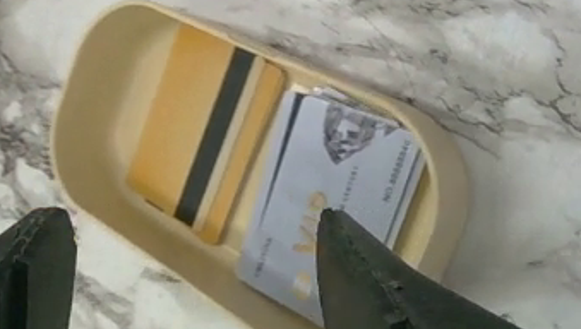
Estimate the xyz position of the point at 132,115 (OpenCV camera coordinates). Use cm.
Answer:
(-8.0, -2.5, 36.9)

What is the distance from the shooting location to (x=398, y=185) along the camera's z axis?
0.291 metres

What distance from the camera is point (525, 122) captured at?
0.281 m

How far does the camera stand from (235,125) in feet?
1.097

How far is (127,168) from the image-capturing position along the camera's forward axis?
369mm

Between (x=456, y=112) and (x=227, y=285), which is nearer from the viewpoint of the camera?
(x=456, y=112)

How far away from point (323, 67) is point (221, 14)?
0.204ft

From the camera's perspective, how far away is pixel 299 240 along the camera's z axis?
31.2 cm

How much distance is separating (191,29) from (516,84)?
0.492 ft

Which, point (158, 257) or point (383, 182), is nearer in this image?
point (383, 182)

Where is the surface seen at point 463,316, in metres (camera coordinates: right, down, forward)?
(0.021, 0.018, 0.093)

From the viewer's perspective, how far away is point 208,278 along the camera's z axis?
1.033 ft

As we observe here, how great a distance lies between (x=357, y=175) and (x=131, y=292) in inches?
5.72

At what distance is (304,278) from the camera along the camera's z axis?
12.21 inches

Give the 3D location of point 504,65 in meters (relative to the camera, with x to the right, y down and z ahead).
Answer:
(0.079, -0.037, 0.285)

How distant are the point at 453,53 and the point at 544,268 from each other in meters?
0.086

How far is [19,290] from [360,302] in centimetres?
4.9

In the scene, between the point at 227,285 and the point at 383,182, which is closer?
the point at 383,182

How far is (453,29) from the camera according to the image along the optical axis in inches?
11.62

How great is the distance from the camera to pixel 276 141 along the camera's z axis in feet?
1.046

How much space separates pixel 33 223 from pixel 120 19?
0.225 m
